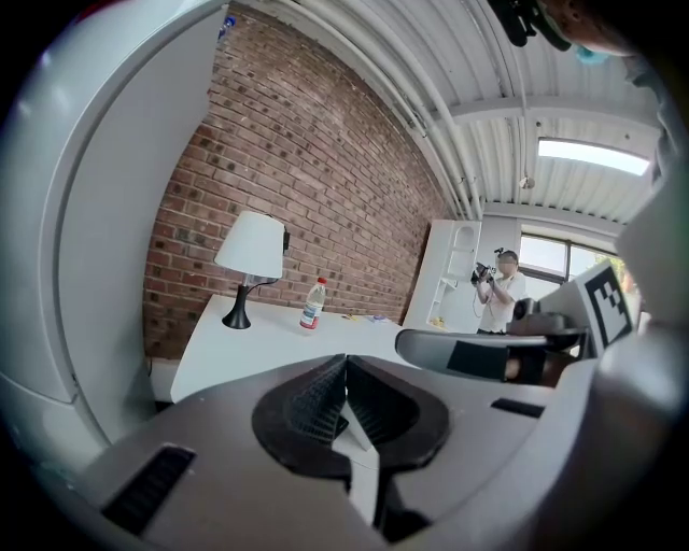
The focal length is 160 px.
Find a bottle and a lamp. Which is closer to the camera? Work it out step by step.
Bottle: pixel (317, 295), depth: about 58.2 cm
Lamp: pixel (252, 248), depth: about 40.6 cm
Compare the depths: 40.6 < 58.2
Closer: lamp
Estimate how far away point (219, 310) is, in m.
0.523
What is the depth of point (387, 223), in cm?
132.4
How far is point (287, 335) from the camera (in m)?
0.554
